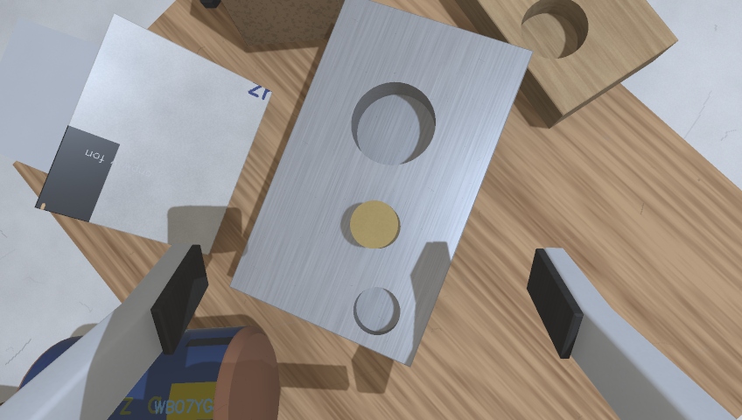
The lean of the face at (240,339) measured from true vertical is 14 deg.
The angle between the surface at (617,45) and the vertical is 90 deg.
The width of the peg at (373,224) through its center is 2.1 centimetres.
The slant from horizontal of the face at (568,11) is 90 deg.
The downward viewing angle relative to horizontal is 81 deg.
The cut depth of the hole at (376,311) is 0.8 centimetres.
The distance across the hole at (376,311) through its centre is 2.2 centimetres.
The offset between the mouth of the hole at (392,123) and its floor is 1.7 centimetres.
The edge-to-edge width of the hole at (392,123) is 4.0 centimetres.
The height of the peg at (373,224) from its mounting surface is 1.6 centimetres.
